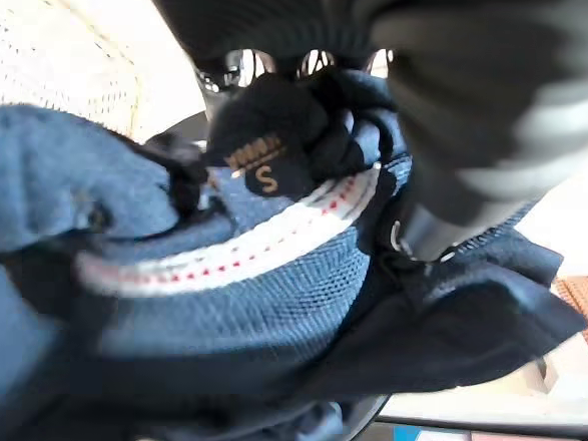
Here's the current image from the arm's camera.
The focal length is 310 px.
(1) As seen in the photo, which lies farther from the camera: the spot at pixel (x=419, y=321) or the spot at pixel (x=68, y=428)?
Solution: the spot at pixel (x=419, y=321)
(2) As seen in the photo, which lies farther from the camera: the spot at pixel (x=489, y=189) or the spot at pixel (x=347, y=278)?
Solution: the spot at pixel (x=347, y=278)
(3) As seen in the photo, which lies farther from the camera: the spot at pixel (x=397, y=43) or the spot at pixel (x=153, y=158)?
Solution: the spot at pixel (x=153, y=158)
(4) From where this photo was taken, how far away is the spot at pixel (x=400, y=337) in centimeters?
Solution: around 9.7 centimeters
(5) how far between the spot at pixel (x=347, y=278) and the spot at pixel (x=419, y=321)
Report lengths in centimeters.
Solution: around 3.0 centimeters
